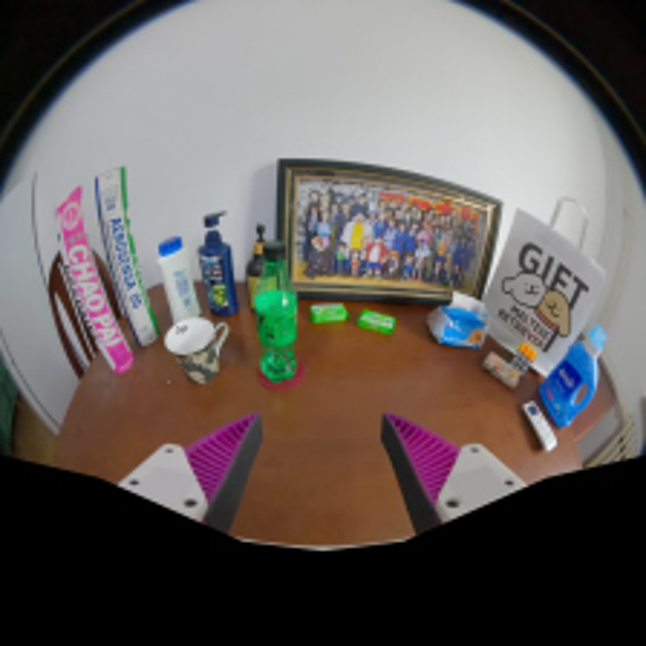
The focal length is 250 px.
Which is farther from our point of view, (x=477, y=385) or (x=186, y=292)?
(x=186, y=292)

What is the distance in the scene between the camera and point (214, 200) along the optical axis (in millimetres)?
566

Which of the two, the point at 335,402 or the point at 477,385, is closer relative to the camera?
the point at 335,402

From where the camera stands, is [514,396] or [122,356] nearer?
[122,356]

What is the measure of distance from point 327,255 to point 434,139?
446 mm

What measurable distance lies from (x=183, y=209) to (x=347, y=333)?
1.818 feet

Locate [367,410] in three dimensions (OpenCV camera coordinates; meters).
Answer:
(0.076, 0.153, 0.412)

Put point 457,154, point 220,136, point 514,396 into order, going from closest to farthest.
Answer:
point 514,396
point 220,136
point 457,154

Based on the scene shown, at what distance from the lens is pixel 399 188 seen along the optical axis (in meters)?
0.536

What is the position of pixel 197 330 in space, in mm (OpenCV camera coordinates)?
(-232, 15, 426)

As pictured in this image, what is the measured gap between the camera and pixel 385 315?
637 millimetres

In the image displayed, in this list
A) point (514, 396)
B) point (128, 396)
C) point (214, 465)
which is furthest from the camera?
point (514, 396)

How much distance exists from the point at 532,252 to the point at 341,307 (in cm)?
51.5

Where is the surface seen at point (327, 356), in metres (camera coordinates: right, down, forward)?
(0.008, 0.069, 0.511)

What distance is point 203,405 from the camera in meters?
0.388

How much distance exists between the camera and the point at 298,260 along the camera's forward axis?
611 mm

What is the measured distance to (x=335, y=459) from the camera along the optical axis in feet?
1.111

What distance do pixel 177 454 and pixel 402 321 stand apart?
60.0 centimetres

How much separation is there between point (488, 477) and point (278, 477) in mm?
318

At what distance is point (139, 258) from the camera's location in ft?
2.050

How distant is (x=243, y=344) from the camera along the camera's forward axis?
51.6 centimetres

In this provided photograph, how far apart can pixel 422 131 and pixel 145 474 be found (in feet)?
2.520

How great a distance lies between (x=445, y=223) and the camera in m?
0.578
